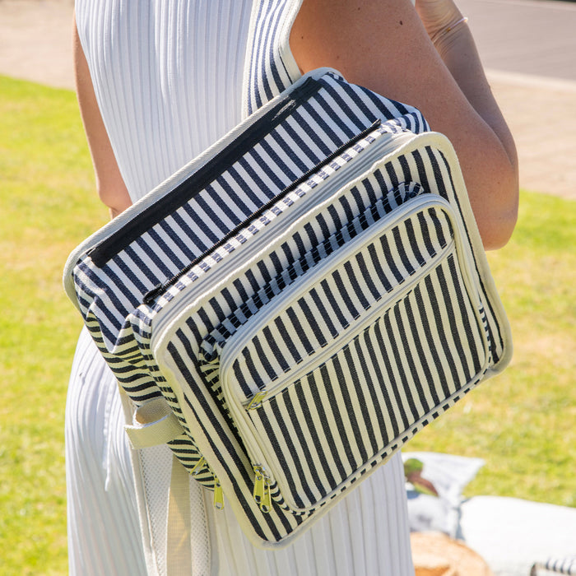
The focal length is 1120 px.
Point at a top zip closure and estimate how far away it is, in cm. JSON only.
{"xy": [300, 211], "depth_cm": 101.2}
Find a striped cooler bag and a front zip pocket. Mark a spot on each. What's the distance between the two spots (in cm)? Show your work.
Striped cooler bag: pixel (294, 303), depth ≈ 100.6 cm
Front zip pocket: pixel (355, 355), depth ≈ 105.1 cm
Difference across the image ≈ 7.5 cm
Depth difference = 105.1 − 100.6 = 4.5 cm
Straight-line distance = √(difference across the image² + depth difference²) = √(7.5² + 4.5²) = 8.7 cm
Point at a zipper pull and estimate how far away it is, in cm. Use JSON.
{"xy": [262, 489], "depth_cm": 103.6}
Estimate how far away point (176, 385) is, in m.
0.99
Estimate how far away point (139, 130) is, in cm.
115.8
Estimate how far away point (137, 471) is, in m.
1.18
